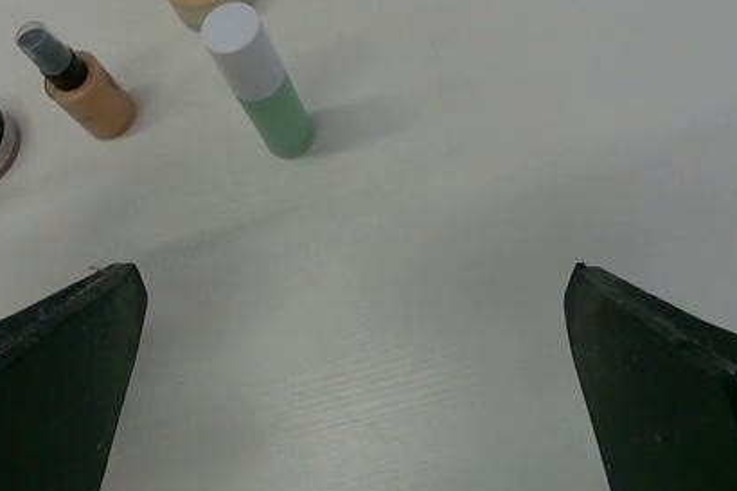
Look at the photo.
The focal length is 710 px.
Suppose someone mistakenly exchanged the positions of the green-white bottle seen at (234, 33) and the tan bottle seen at (78, 81). Would the tan bottle seen at (78, 81) end up on the left or right of the green-white bottle seen at (234, 33) from this camera's view?
A) left
B) right
Answer: B
Starting your eye at the tan bottle seen at (78, 81) in the image and moving it to the green-white bottle seen at (234, 33), does your gaze move right or left?
A) right
B) left
Answer: A
